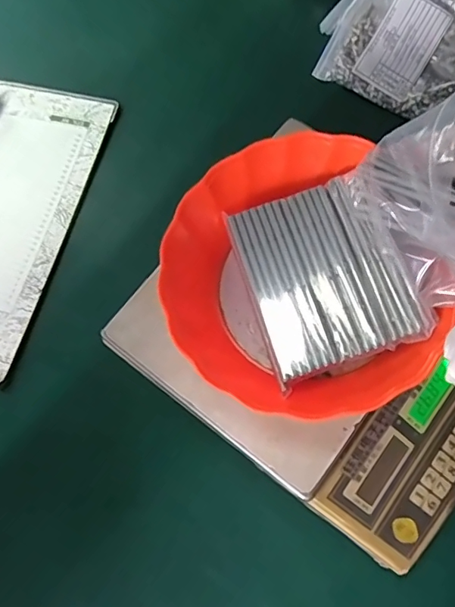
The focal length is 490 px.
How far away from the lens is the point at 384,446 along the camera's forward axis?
367 millimetres

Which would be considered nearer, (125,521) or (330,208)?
(330,208)

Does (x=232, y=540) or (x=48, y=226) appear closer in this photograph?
(x=232, y=540)

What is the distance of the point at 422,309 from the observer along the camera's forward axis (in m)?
0.323

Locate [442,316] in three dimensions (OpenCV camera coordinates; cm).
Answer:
(15.1, 0.9, 32.4)

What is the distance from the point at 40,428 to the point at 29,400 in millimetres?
31

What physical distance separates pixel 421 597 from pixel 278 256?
0.310 meters

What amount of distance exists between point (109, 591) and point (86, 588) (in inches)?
0.78

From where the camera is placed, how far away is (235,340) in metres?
0.375

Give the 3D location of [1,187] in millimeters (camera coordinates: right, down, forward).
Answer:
(-247, -131, 604)

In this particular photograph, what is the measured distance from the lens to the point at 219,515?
1.536 ft

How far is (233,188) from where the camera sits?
39.5 cm

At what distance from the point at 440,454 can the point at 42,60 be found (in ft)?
2.251

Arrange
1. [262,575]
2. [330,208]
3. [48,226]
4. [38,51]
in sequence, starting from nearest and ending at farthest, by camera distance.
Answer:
[330,208] → [262,575] → [48,226] → [38,51]

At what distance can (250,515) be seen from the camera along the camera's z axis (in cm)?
45.9

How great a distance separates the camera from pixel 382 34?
527mm

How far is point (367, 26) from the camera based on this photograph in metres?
0.542

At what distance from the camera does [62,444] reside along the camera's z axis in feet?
1.657

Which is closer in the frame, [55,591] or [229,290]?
[229,290]

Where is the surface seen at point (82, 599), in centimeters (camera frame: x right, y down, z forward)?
(-12.1, 25.6, 45.0)

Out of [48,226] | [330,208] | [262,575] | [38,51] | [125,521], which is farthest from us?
[38,51]

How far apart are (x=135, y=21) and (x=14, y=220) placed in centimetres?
33.4

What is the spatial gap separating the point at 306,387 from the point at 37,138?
0.455 m
